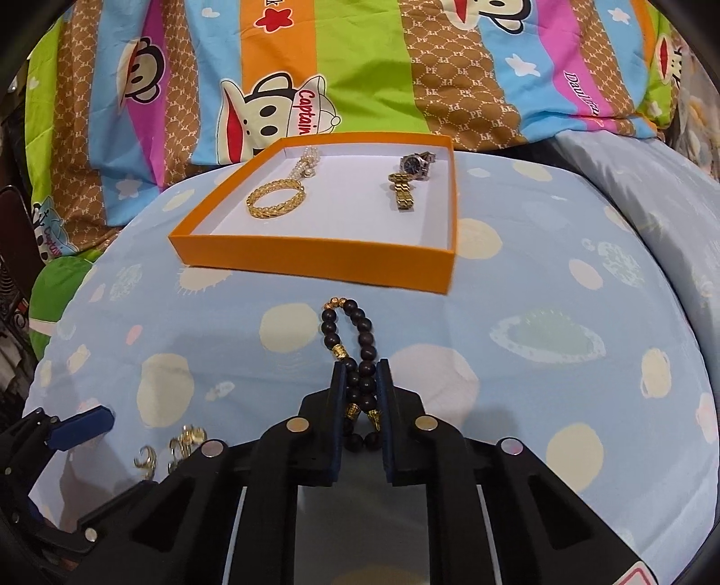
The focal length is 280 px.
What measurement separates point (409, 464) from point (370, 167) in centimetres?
27.5

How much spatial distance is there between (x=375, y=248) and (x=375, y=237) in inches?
2.22

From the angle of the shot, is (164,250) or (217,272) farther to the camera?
(164,250)

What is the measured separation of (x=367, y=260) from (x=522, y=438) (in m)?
0.119

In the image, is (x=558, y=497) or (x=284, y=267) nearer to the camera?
(x=558, y=497)

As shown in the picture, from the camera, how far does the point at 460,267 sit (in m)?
0.166

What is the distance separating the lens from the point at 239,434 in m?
0.114

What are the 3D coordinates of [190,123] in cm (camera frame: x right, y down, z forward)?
(-33.3, -34.9, 38.4)

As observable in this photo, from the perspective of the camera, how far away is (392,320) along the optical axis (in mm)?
147

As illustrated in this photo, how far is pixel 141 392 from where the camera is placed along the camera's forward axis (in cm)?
13.2

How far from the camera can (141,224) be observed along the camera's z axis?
287mm

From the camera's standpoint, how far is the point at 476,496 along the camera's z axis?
0.161 ft

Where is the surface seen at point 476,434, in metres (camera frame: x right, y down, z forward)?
(0.050, 0.057, 0.104)

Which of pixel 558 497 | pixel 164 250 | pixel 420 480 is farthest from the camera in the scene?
pixel 164 250

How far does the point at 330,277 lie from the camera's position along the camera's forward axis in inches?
6.57

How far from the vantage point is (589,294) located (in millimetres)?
138

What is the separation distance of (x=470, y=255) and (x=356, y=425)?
12.6 centimetres

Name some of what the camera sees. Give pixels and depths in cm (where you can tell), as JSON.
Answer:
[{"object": "bead bracelet", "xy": [348, 333]}, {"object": "orange box", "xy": [314, 261], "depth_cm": 16.0}, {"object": "watches", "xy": [415, 173], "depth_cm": 24.0}]
